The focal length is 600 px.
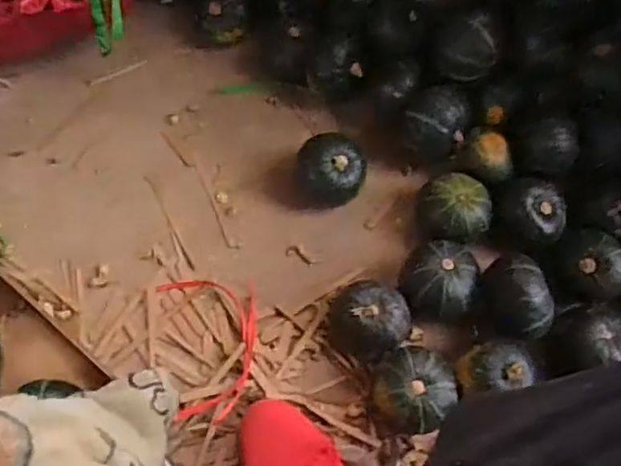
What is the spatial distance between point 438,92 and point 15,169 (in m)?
0.51

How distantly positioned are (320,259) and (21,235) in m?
0.34

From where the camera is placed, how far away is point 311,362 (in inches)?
24.78

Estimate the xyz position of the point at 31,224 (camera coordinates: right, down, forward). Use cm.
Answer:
(-32.3, -1.0, 69.6)

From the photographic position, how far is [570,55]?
72.5cm

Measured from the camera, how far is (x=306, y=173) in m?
0.67

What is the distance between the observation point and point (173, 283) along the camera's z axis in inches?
25.53

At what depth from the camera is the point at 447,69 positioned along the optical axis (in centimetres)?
67.5

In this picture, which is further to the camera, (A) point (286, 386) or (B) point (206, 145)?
(B) point (206, 145)

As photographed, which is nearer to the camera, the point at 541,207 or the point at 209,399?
the point at 209,399

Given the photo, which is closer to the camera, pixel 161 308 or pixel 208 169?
pixel 161 308

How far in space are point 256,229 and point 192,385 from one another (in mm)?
184

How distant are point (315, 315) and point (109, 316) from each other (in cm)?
21.6

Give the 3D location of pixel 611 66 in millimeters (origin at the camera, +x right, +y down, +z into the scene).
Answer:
(348, -193, 695)

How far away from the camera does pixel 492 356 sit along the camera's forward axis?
0.58 m

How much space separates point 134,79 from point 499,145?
47.0 cm

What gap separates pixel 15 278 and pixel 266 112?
13.80 inches

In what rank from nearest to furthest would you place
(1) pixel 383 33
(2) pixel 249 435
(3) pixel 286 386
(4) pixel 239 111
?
(2) pixel 249 435 < (3) pixel 286 386 < (1) pixel 383 33 < (4) pixel 239 111

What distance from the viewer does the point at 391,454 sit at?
1.906ft

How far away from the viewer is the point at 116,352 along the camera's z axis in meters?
0.61

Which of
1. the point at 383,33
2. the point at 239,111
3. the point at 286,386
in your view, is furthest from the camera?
the point at 239,111

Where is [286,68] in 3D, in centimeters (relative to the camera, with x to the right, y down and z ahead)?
(-3.1, -20.7, 75.9)

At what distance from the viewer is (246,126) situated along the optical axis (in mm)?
747
